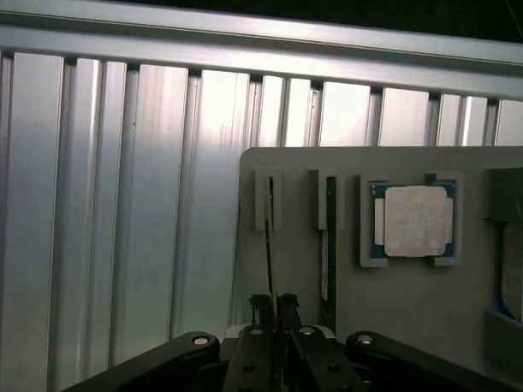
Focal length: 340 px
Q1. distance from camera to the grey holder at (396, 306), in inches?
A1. Estimated at 8.6 in.

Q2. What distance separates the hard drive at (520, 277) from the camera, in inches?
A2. It's 7.8 in away.

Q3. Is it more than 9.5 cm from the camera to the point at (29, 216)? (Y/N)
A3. Y

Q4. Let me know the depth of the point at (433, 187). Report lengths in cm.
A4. 20.4 cm.

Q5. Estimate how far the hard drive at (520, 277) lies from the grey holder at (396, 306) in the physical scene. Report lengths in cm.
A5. Best guess: 7.3 cm.

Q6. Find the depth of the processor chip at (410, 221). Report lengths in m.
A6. Roughly 0.204 m.

